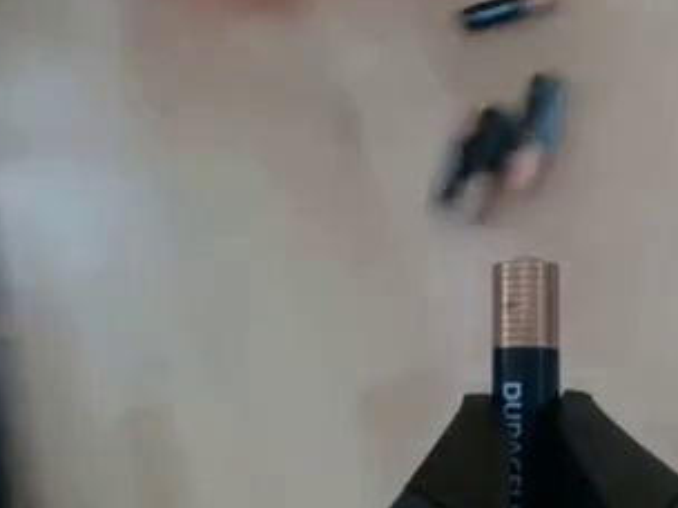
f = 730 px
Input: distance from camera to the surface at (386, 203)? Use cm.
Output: 31.6
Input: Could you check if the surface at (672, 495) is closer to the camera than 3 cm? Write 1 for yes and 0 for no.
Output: 0
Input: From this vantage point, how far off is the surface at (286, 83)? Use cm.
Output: 36.0
